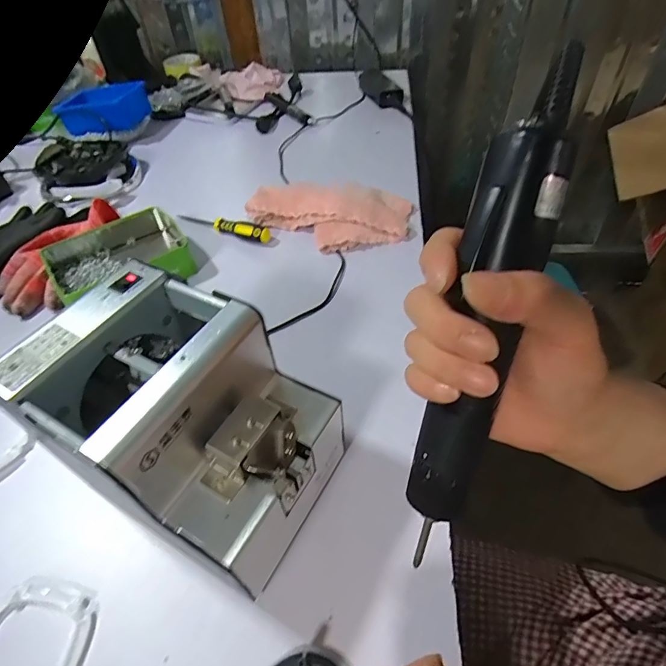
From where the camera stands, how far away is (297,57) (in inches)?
39.50

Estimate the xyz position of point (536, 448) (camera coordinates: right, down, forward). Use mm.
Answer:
(113, 64, 241)

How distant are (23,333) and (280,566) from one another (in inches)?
15.60

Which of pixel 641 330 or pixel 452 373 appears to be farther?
pixel 641 330

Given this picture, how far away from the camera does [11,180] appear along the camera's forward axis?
2.338 ft

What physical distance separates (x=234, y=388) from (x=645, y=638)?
37.6cm

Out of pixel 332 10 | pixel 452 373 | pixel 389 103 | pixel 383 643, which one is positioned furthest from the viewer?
pixel 332 10

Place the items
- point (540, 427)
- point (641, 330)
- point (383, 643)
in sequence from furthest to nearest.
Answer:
point (641, 330), point (383, 643), point (540, 427)

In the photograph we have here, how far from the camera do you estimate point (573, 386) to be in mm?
208

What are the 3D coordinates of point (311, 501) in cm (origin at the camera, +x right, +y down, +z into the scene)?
(-1.6, 12.6, 32.4)

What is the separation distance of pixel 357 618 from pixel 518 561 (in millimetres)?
266

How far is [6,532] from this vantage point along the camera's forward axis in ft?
1.152

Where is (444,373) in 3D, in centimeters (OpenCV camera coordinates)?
(5.3, 1.9, 20.7)

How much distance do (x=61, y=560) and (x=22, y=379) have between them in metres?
0.162

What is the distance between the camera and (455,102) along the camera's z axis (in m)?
1.086

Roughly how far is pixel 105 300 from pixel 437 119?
1037mm

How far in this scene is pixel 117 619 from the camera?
0.293 metres

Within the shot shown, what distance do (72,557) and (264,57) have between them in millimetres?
1058

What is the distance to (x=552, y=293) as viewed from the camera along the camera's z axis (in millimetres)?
185

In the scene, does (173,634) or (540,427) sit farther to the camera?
(173,634)

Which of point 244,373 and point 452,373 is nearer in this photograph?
point 452,373

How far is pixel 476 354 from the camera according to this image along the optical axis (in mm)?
199

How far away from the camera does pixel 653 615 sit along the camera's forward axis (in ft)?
1.227
